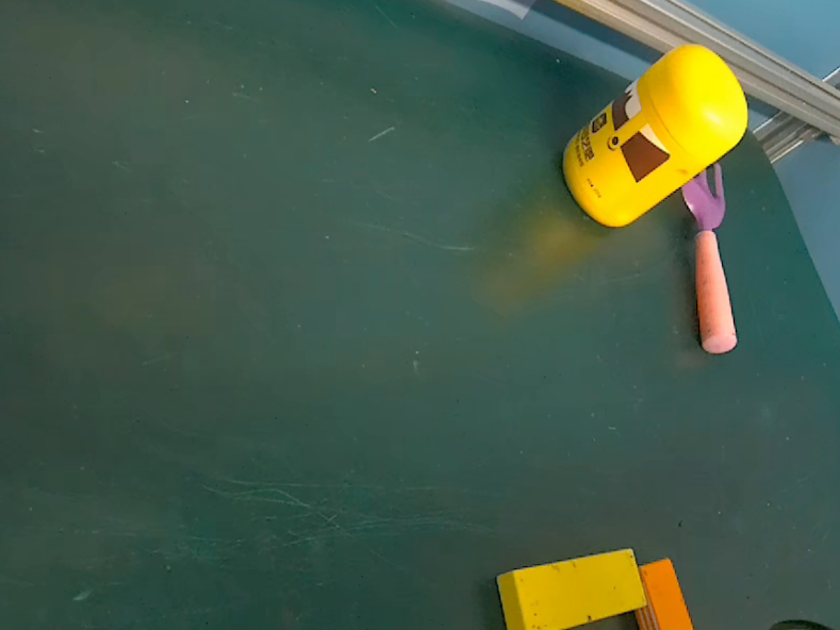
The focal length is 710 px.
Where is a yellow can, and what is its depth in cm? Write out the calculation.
Position in the image: (672, 121)
Edge pixels: (620, 96), (690, 178)
Size in pixels = √((690 − 620)² + (178 − 96)²) = 108 px
Physical size ≈ 6.6 cm
Depth = focal length × physical size ÷ size in pixels = 710 × 6.6 ÷ 108 = 43.4 cm
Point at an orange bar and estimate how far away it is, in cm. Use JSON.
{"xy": [665, 618], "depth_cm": 37.3}
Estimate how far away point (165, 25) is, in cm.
33.6
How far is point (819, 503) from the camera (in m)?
0.543
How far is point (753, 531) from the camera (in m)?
0.475
